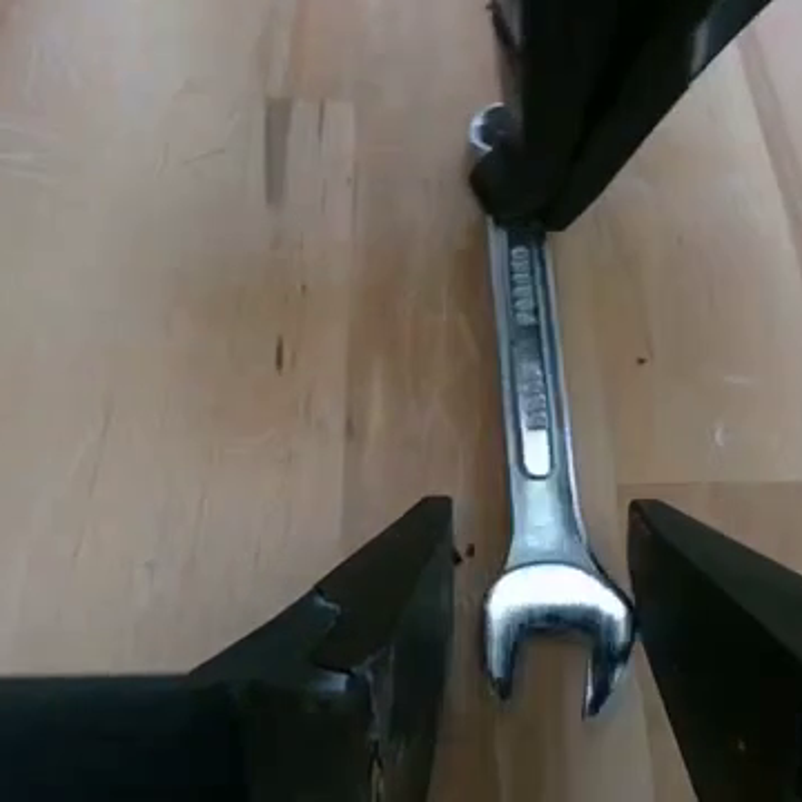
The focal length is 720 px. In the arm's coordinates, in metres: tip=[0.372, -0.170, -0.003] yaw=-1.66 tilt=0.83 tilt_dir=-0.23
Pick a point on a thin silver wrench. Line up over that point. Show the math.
Thin silver wrench: pixel (531, 379)
Going straight down, the gripper lands at: (546, 534)
Gap right in the picture ~ -0.001 m
Gap up in the picture ~ 0.027 m
Picture right, in the arm's axes = (cos(yaw), sin(yaw)) = (cos(-1.66), sin(-1.66)) = (-0.089, -0.996)
Picture up, in the arm's axes = (-sin(yaw), cos(yaw)) = (0.996, -0.089)
Move = gap right * picture right + gap up * picture up = -0.001 * (-0.089, -0.996) + 0.027 * (0.996, -0.089) = (0.027, -0.001) m
Goal = tip + move = (0.372, -0.170) + (0.027, -0.001) = (0.399, -0.171) m
Distance to move = sqrt(0.027**2 + (-0.001)**2) = 0.027 m
Lined up already (within 0.02 m)? 0.027 >= 0.02, so no
